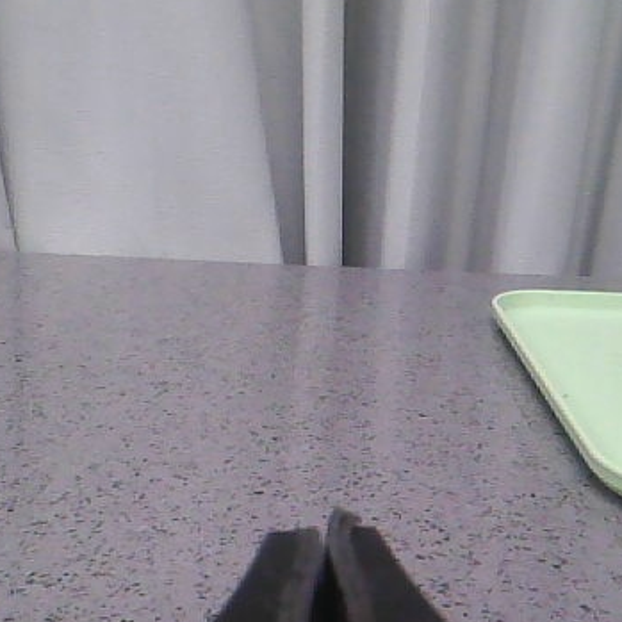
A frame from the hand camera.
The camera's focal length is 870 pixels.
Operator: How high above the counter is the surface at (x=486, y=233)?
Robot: 0.021 meters.
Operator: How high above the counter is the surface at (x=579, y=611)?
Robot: 0.000 meters.
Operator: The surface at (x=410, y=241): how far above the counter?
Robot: 0.017 meters.
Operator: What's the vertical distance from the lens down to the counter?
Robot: 0.160 meters.
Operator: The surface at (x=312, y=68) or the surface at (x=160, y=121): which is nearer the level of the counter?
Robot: The surface at (x=160, y=121).
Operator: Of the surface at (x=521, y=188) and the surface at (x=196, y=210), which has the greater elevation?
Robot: The surface at (x=521, y=188).
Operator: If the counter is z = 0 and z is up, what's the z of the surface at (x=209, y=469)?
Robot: 0.000 meters.
